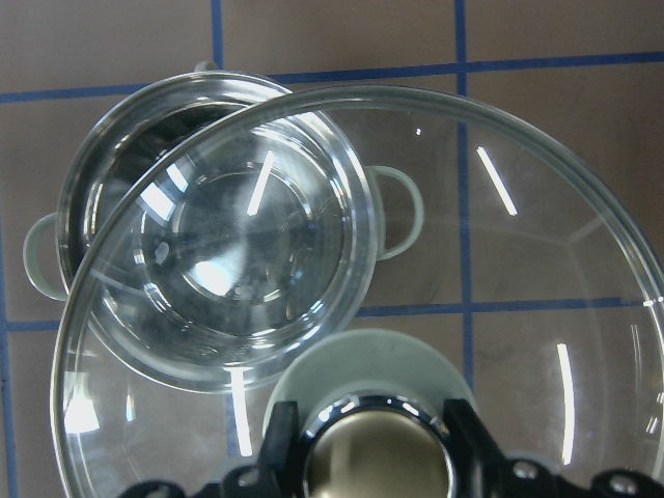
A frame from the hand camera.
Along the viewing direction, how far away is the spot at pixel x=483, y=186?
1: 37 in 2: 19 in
2
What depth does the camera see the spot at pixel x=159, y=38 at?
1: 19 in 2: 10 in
1
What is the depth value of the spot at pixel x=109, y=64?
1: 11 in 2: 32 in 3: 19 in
3
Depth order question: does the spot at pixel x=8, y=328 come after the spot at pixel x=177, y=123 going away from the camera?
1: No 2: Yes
2
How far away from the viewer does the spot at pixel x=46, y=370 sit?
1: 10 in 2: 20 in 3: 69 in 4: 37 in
2
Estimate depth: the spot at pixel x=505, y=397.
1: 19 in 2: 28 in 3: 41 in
1
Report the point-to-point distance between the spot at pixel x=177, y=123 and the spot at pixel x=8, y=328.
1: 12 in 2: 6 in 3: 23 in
1
